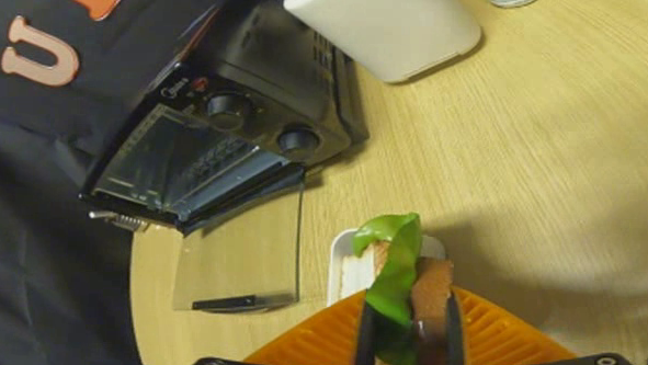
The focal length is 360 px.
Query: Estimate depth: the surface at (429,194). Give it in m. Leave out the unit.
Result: 0.271
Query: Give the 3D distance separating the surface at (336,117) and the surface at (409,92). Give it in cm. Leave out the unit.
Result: 8.3
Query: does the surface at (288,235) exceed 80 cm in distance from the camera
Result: nope
